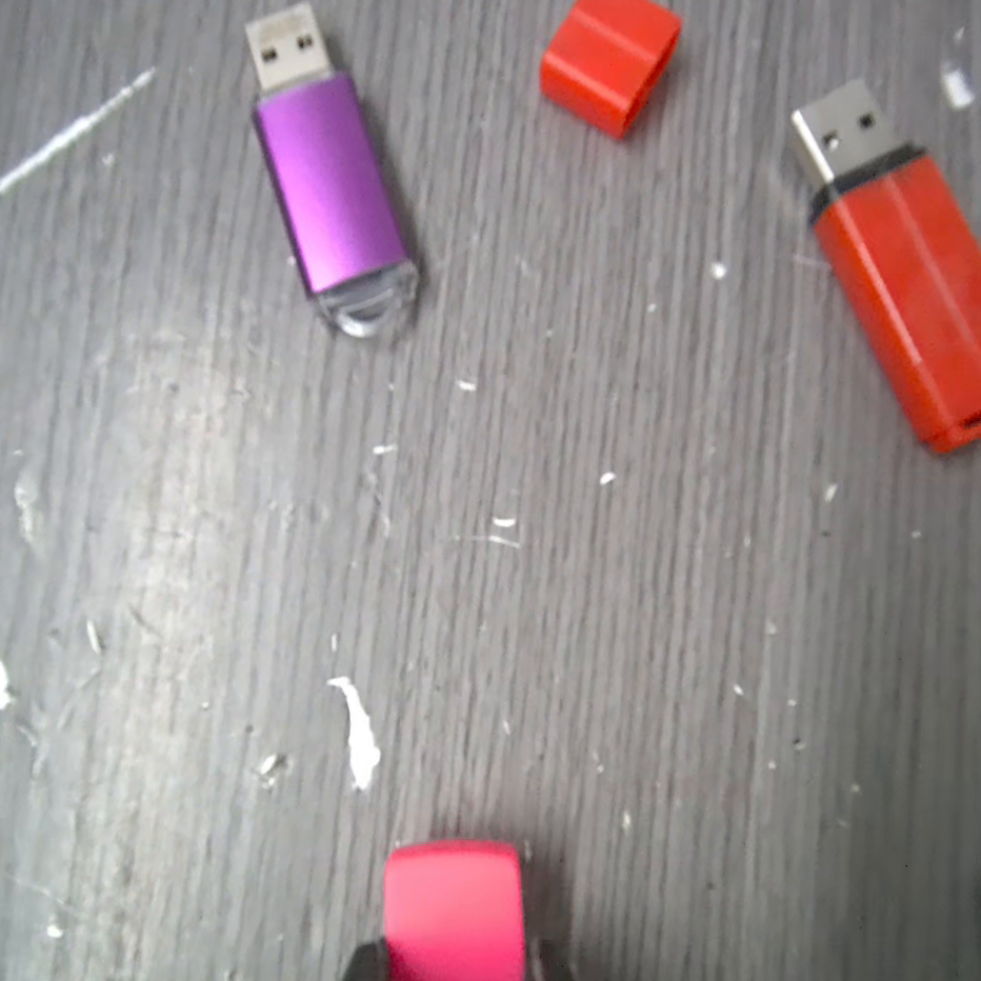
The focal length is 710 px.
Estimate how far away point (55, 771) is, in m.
0.109
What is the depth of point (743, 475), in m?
0.108
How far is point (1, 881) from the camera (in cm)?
10.8
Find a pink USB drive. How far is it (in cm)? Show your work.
Pixel: (357, 267)
Endpoints: (271, 14), (379, 333)
Size in pixels = sqrt((379 - 271)^2 + (333 - 14)^2) = 337 px
Real size ≈ 5.3 cm
Distance = focal length * real size / size in pixels = 710 * 5.3 / 337 = 11.2 cm
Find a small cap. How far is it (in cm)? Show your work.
Pixel: (617, 35)
Endpoints: (560, 26), (655, 82)
Size in pixels = sqrt((655 - 560)^2 + (82 - 26)^2) = 110 px
Real size ≈ 1.7 cm
Distance = focal length * real size / size in pixels = 710 * 1.7 / 110 = 11.0 cm
